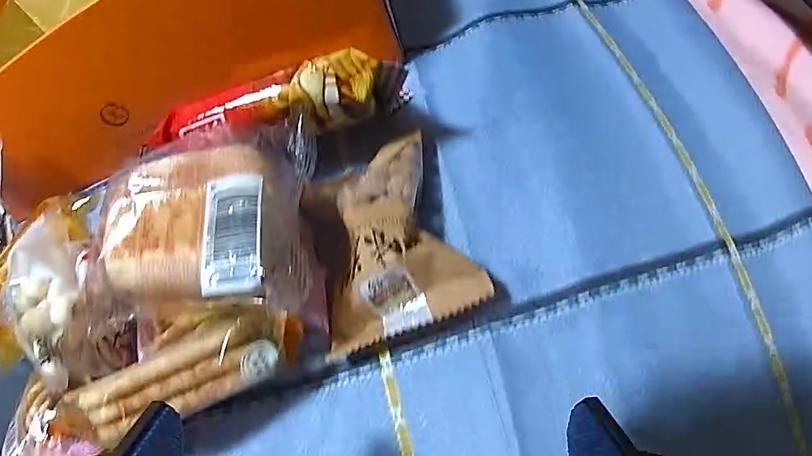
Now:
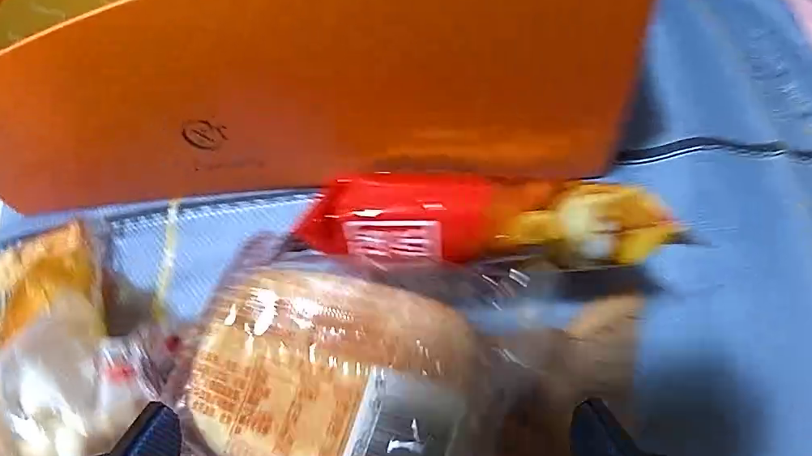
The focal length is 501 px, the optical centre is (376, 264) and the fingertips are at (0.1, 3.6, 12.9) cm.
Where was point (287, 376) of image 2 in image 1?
[161, 212]
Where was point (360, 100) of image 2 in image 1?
[199, 56]
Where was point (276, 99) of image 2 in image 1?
[148, 72]
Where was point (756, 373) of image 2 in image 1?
[554, 180]
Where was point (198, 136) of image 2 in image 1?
[111, 116]
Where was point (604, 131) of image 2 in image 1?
[381, 26]
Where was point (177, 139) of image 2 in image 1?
[98, 123]
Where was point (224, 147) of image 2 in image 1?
[129, 119]
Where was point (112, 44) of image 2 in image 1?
[42, 70]
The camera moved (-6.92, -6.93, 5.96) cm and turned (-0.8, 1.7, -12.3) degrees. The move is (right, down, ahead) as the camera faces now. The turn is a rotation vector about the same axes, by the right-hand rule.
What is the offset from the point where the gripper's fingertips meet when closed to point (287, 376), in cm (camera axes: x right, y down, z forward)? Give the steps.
In image 1: (161, 212)
Lens distortion: too large to triangulate
Estimated depth: about 11.1 cm
Right of the camera = (x - centre x) * depth / focal length = (287 - 376) * 11.1 / 501 = -2.0 cm
Down from the camera = (y - centre y) * depth / focal length = (376 - 264) * 11.1 / 501 = 2.5 cm
Offset = (right, down, depth) - fingertips = (-2.0, 2.5, 11.1) - (0.1, 3.6, 12.9) = (-2.1, -1.1, -1.8) cm
Would closing now pinch that exact spot? maybe
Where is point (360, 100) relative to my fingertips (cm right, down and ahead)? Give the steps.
In image 1: (199, 56)
Lens distortion: too large to triangulate
Estimated depth: about 16.6 cm
Right of the camera: about -0.6 cm
Down from the camera: about -5.6 cm
Offset = (right, down, depth) - fingertips = (-0.6, -5.6, 16.6) - (0.1, 3.6, 12.9) = (-0.7, -9.2, 3.7) cm
Would closing now pinch that exact spot? no
